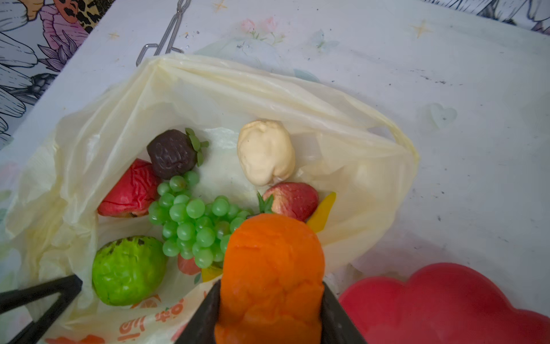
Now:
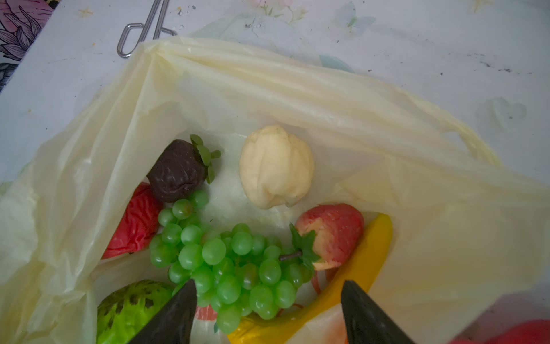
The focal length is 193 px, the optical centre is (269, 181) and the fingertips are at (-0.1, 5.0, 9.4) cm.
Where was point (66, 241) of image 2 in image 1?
[77, 187]
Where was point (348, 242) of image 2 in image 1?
[301, 209]
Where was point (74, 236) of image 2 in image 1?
[83, 185]
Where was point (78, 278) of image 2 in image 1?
[81, 214]
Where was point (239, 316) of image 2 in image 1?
[212, 258]
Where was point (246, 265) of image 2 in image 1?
[221, 222]
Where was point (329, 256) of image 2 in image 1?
[283, 214]
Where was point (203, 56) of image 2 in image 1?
[192, 67]
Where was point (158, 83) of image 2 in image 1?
[156, 87]
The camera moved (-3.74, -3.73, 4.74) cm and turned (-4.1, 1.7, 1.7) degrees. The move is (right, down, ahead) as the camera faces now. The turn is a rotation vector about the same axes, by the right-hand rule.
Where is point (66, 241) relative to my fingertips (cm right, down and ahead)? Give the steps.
Match in image 1: (77, 187)
Lens distortion: small
Without the rotation = (77, 187) rotated by (4.1, -1.7, -1.7) degrees = (65, 179)
Shift in y = 179 - 241 = -62 px
Pixels from centre = 179 - 181 = -2 px
Depth = (focal length · move down - pixels from centre · move ahead) / shift = (193 · (-3.73) - (-2) · 4.74) / (-62) = (-719.89 - (-9.48)) / (-62) = -710.41 / (-62) = 11.5 cm
Right of the camera ≈ -12.1 cm
Down from the camera ≈ 3.3 cm
Offset = (right, down, depth) - fingertips = (-12.1, 3.3, 11.5) - (-0.1, 5.0, 9.4) = (-12.0, -1.7, 2.1) cm
Between the fingers? no
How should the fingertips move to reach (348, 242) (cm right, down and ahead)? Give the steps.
Match in image 1: (301, 209)
Lens distortion: small
Without the rotation = (301, 209) rotated by (4.1, -1.7, -1.7) degrees = (296, 194)
Shift in x = 296 - 348 = -52 px
Pixels from centre = 296 - 269 = 27 px
Depth = (focal length · move right - pixels from centre · move ahead) / shift = (193 · (-3.74) - 27 · 4.74) / (-52) = (-721.82 - 127.98) / (-52) = -849.8 / (-52) = 16.3 cm
Right of the camera ≈ 6.7 cm
Down from the camera ≈ 4.8 cm
Offset = (right, down, depth) - fingertips = (6.7, 4.8, 16.3) - (-0.1, 5.0, 9.4) = (6.8, -0.2, 6.9) cm
Between the fingers? no
